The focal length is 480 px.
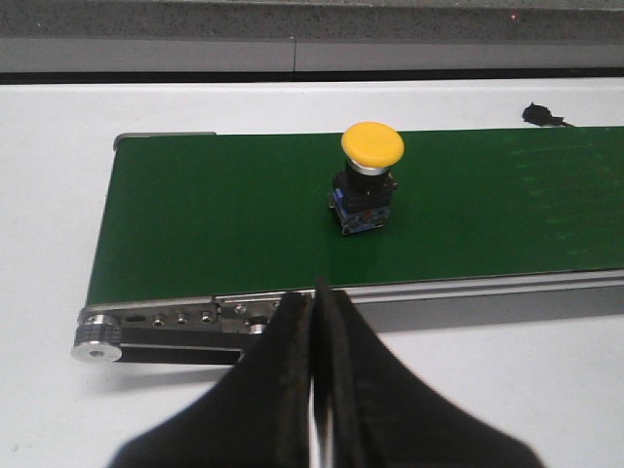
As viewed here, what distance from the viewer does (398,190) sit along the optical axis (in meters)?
0.37

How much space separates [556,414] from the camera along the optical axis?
0.34 metres

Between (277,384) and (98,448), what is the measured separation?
0.937ft

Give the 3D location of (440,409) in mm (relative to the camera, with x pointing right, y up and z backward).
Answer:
(18, -28, -68)

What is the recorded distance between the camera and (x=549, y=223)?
357mm

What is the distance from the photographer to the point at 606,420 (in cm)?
33.5

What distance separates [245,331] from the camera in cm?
31.4

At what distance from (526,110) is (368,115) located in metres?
0.18

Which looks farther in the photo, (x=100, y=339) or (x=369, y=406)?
(x=100, y=339)

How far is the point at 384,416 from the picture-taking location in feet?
0.22

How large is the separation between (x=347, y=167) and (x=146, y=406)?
20.5 cm

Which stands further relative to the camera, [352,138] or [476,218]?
[476,218]

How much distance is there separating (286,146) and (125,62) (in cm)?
24.8

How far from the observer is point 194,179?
14.16 inches

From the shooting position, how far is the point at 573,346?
0.37 m

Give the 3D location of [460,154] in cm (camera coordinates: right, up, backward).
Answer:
(12.3, 4.8, -40.0)

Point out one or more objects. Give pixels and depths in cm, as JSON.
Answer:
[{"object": "yellow button", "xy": [368, 188], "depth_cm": 30.3}, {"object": "white table", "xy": [546, 389], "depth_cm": 34.7}]

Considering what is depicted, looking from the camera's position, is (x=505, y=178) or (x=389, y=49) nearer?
(x=505, y=178)
